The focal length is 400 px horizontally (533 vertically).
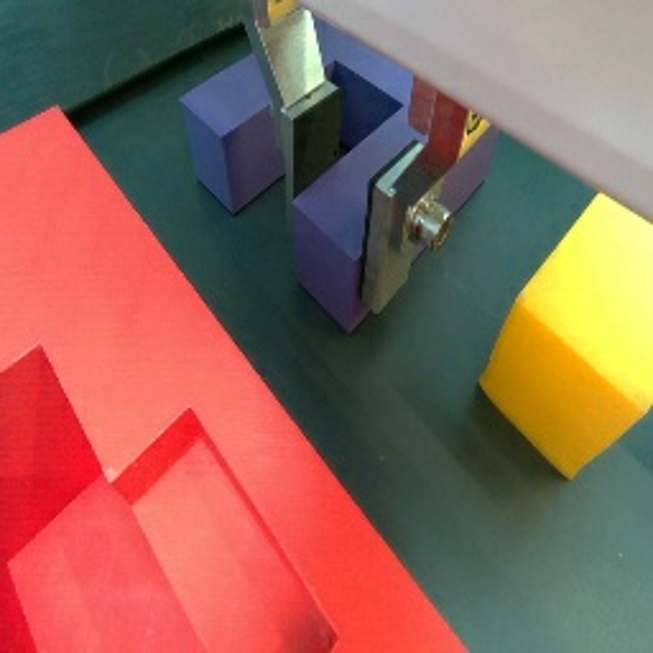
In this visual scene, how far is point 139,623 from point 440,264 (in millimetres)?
140

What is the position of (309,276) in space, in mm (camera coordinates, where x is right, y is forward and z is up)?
(-4, 158, 16)

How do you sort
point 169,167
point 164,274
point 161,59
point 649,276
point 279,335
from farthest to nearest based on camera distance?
1. point 161,59
2. point 169,167
3. point 279,335
4. point 649,276
5. point 164,274

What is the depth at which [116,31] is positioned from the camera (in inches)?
8.28

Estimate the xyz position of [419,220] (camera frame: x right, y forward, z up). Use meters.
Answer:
(0.031, 0.125, 0.025)

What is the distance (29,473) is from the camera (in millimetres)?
98

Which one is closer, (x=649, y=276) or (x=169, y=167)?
(x=649, y=276)

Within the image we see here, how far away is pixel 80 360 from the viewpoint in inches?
3.21

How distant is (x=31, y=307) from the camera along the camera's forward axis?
8.7cm

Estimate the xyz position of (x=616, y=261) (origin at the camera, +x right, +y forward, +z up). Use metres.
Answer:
(0.089, 0.118, 0.015)

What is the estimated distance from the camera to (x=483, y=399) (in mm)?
140

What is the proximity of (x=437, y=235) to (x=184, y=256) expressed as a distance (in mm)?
103

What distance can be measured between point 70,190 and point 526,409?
0.465 feet

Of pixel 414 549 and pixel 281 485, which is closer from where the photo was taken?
pixel 281 485

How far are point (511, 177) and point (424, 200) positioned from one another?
95 millimetres

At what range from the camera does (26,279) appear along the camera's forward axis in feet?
0.30

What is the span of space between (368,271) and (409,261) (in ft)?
0.05

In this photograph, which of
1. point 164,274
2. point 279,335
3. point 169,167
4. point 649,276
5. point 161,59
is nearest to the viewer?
point 164,274

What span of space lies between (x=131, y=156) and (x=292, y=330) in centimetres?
11.5

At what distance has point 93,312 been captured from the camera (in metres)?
0.09

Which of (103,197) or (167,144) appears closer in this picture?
(103,197)

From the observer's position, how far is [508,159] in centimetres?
20.0

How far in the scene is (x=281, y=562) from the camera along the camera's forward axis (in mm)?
74
